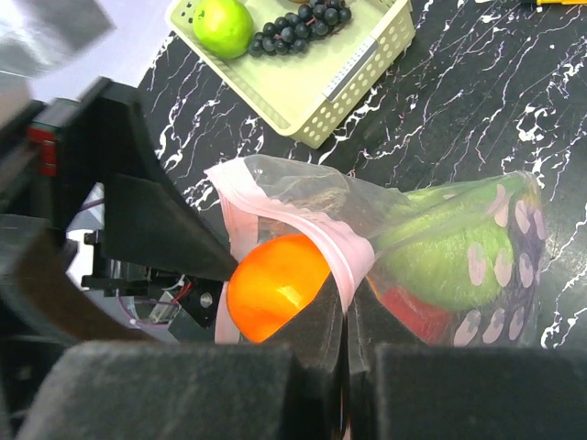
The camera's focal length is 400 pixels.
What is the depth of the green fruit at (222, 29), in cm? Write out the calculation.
Physical span ~ 8.0 cm
Edge pixels: (193, 29), (254, 29)
Apparent span = 254 - 193 = 61 px
Distance = focal length * physical span / apparent span = 400 * 8.0 / 61 = 52.5 cm
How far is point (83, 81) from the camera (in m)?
0.639
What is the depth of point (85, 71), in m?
0.633
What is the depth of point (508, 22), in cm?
45.3
